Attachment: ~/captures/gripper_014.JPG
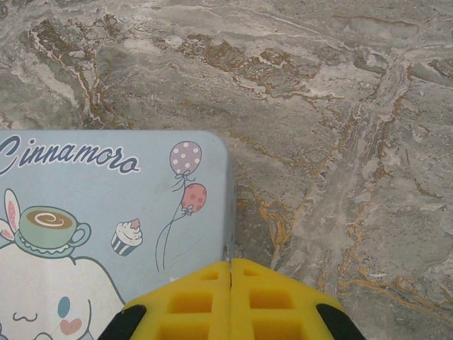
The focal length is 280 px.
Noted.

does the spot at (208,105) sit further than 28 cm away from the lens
nope

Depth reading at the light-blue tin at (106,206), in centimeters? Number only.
11.1

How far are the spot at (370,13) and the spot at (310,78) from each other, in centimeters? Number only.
8.2

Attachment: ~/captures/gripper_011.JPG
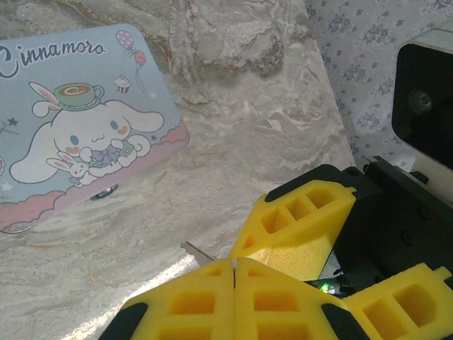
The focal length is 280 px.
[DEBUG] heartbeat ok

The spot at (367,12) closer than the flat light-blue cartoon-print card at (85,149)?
nope

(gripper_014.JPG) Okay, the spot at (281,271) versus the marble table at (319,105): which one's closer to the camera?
spot at (281,271)

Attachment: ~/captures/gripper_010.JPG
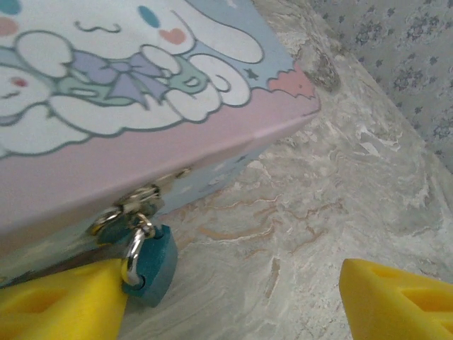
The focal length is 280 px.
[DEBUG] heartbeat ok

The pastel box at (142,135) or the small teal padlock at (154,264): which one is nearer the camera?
pastel box

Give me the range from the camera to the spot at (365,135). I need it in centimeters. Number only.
33.9

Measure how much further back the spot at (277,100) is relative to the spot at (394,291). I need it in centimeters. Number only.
2.8

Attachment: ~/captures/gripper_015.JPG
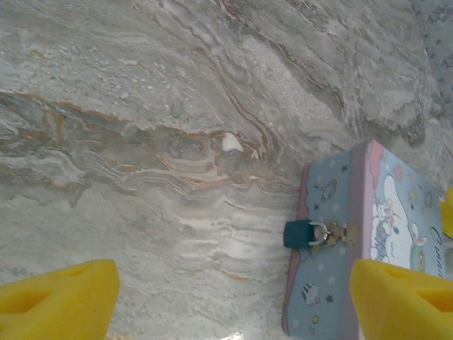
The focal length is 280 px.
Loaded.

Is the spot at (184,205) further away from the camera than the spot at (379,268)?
yep

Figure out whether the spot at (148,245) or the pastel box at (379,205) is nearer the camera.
spot at (148,245)

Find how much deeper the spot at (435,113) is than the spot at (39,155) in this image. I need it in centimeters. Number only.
38.7

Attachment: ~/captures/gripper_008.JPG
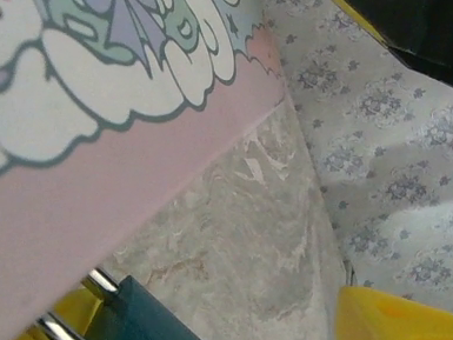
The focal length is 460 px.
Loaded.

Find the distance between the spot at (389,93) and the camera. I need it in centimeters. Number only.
58.1

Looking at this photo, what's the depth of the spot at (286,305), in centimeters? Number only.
27.5

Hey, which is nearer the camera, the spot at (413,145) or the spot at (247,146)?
spot at (247,146)

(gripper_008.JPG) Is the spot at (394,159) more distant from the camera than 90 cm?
nope

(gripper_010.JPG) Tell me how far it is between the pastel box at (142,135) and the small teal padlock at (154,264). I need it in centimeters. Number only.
4.7

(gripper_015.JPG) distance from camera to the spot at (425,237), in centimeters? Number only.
25.4

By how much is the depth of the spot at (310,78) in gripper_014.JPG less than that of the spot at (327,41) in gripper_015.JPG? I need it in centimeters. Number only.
16.8

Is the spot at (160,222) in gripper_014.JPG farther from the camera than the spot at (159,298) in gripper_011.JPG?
yep

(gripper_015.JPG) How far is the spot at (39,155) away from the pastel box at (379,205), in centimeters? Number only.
24.6

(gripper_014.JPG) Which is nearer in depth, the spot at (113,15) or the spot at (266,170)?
spot at (266,170)

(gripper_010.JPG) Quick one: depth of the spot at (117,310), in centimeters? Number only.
8.0

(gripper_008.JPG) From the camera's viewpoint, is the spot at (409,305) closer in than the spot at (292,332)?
yep

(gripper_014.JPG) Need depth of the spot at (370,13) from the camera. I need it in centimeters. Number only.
23.2

